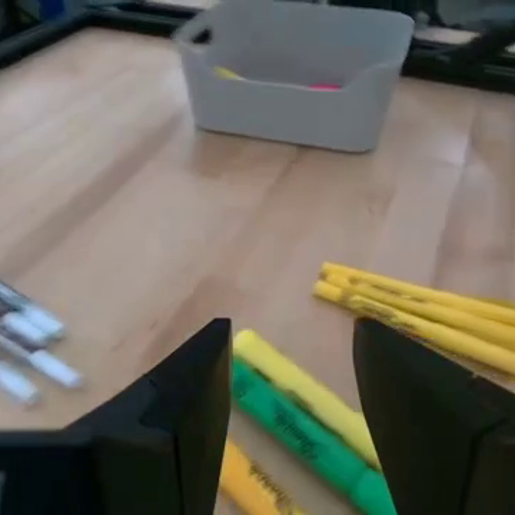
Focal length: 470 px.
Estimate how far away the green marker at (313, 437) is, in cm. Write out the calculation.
Real span ≈ 1.7 cm
Edge pixels: (298, 455), (323, 427)
Span in pixels = √((323 - 298)² + (455 - 427)²) = 38 px
Depth = focal length × real span / span in pixels = 470 × 1.7 / 38 = 21.0 cm
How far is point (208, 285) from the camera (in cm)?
30.5
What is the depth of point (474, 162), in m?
0.41
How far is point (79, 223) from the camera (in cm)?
35.0
